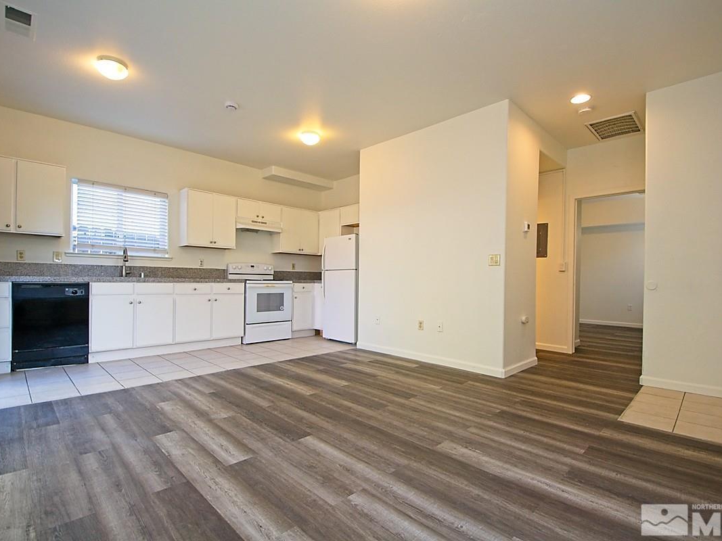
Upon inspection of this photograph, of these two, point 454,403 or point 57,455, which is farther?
point 454,403

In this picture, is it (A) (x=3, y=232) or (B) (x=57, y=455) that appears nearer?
(B) (x=57, y=455)

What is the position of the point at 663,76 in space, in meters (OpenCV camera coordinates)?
(2.67, -1.71, 3.16)

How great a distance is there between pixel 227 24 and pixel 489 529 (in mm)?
3356

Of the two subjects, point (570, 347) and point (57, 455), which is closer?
point (57, 455)

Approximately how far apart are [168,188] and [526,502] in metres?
5.40

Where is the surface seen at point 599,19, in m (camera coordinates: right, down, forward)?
(1.64, -1.72, 2.47)

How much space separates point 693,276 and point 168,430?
4.40m

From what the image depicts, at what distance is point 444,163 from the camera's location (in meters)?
4.14

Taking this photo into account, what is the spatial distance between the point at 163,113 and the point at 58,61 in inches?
40.4

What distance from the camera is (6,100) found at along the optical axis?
3.85 metres

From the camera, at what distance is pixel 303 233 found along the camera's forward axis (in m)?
6.41

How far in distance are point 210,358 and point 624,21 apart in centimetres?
498

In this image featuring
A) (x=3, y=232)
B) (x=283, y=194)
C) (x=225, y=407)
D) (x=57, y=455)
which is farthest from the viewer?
(x=283, y=194)

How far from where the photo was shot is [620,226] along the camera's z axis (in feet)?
26.1

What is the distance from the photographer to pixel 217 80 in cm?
337

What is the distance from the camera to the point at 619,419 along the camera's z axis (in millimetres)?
2558

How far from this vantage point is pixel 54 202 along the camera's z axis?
163 inches

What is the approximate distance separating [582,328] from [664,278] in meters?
4.53

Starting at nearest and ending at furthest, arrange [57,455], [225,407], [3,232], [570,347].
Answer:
[57,455] < [225,407] < [3,232] < [570,347]

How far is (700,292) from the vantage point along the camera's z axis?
3.17 meters

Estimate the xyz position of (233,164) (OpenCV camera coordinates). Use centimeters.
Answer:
(-204, -170, 586)

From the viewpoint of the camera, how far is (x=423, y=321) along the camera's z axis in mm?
4316
